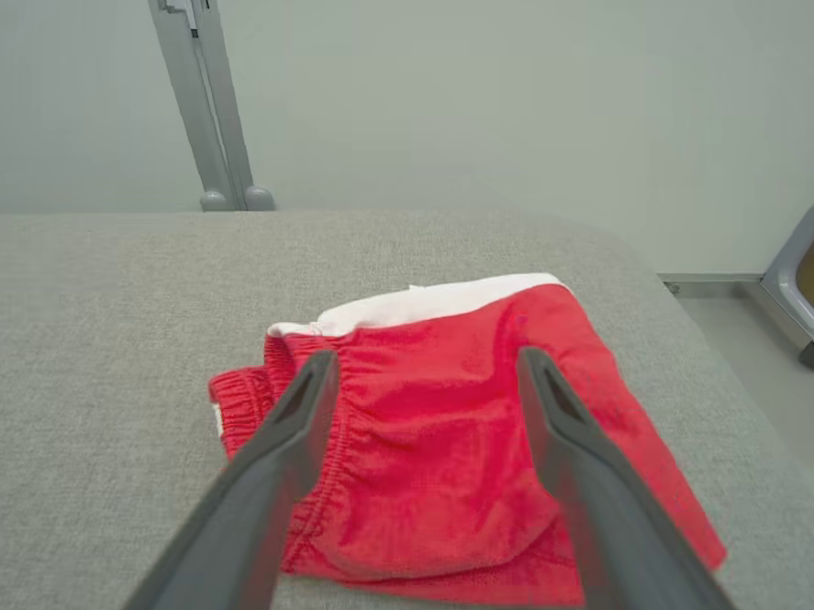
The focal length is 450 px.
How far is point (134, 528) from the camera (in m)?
0.175
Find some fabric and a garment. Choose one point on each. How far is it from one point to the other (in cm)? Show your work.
Fabric: pixel (29, 331), depth ~ 24.6 cm
Garment: pixel (429, 522), depth ~ 15.3 cm
Difference in the image plane ~ 22.8 cm
Depth difference = 24.6 - 15.3 = 9.3 cm
Total distance = sqrt(difference in the image plane**2 + depth difference**2) = sqrt(22.8**2 + 9.3**2) = 24.6 cm
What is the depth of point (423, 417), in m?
0.177
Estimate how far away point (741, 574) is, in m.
0.180
